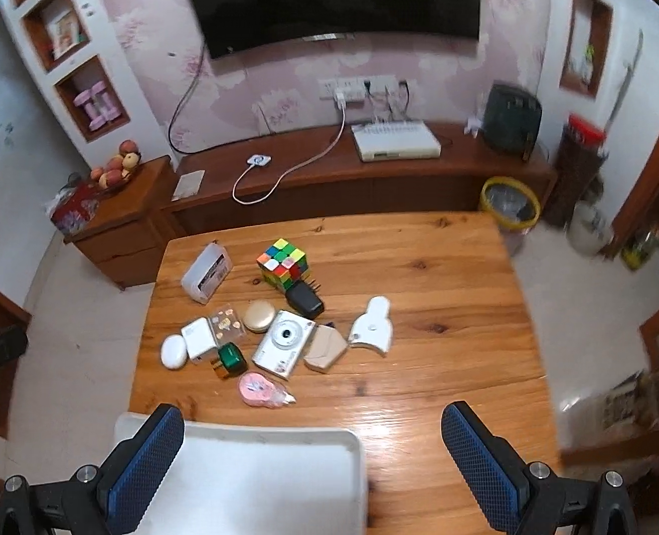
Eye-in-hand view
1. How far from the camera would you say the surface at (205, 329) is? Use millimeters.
414
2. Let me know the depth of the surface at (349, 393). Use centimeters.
36.8
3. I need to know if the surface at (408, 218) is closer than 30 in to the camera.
Yes
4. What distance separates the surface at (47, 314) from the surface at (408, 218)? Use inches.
81.8
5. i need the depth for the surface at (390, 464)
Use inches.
12.2
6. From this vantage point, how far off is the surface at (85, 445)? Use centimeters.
86.1
